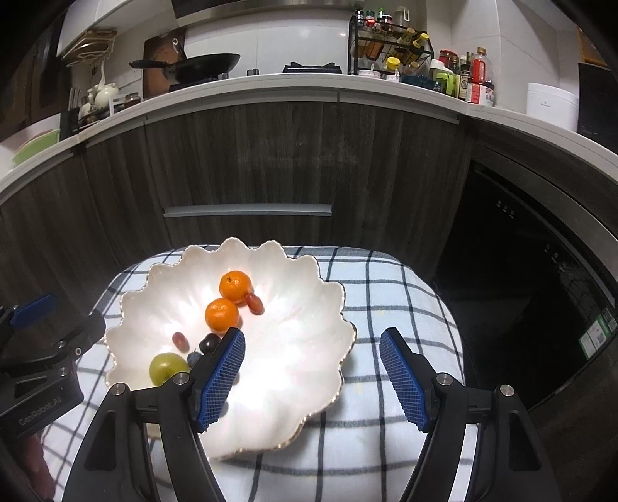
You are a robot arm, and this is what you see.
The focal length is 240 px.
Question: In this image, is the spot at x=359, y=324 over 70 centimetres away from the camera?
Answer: no

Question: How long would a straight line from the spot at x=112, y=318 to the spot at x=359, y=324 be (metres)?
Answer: approximately 0.378 metres

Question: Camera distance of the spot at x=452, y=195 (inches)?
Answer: approximately 25.0 inches

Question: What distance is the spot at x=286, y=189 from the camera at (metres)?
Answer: approximately 0.662 metres

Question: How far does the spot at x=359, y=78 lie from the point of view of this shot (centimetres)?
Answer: approximately 43.6 centimetres

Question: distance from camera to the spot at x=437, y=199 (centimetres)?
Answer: approximately 65.5 centimetres

